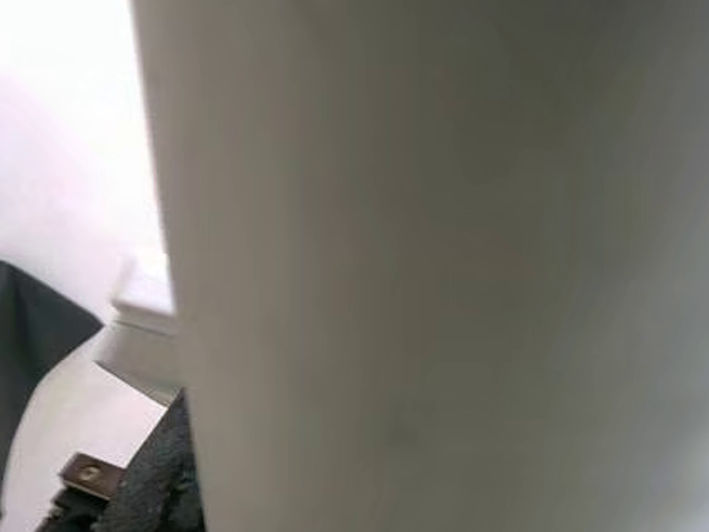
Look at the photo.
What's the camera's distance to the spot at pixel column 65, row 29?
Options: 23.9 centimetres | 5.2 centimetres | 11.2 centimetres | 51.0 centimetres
51.0 centimetres

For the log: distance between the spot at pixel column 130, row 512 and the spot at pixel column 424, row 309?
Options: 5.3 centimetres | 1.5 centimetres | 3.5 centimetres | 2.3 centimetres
3.5 centimetres

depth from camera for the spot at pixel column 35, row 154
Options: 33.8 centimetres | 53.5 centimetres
53.5 centimetres

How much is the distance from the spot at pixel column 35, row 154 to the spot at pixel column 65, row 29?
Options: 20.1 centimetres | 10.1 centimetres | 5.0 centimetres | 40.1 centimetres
10.1 centimetres

